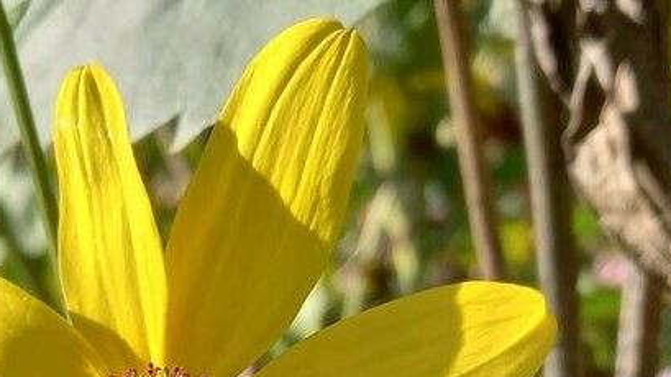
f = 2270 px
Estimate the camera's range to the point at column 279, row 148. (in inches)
Roughly 8.0 inches from the viewpoint.
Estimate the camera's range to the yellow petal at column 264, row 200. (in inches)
Roughly 8.2 inches from the viewpoint.
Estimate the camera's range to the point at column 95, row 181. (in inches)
Roughly 8.2 inches from the viewpoint.
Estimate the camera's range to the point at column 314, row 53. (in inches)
Roughly 7.8 inches from the viewpoint.
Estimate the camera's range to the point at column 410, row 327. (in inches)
Roughly 8.1 inches from the viewpoint.
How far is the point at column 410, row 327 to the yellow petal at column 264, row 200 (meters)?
It's about 0.018 meters.
